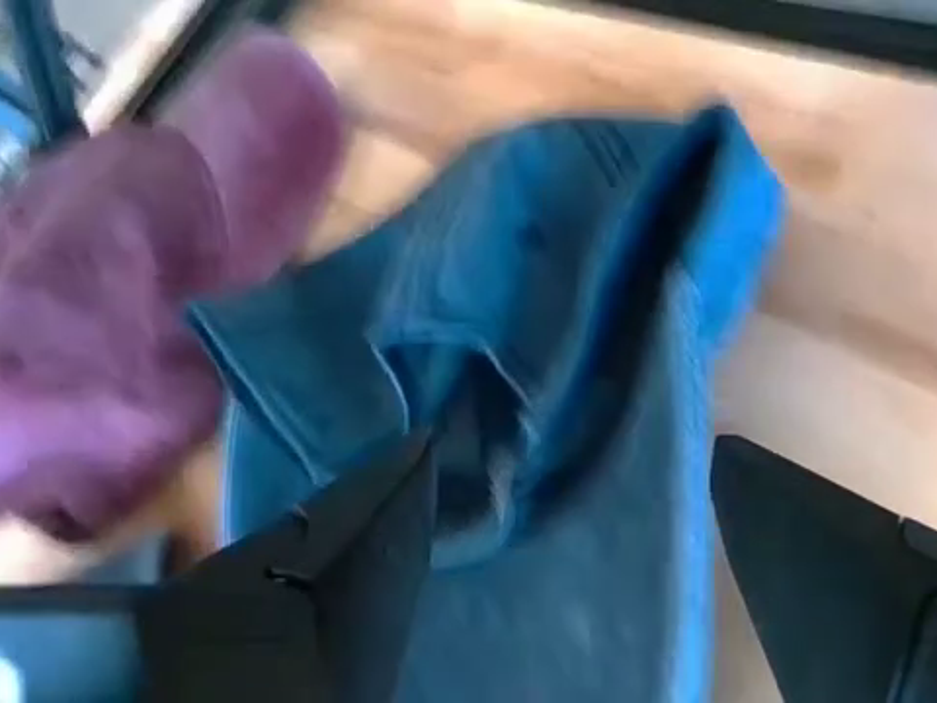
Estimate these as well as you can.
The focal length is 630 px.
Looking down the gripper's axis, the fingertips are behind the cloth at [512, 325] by 8.8 centimeters.
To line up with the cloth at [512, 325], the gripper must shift left.
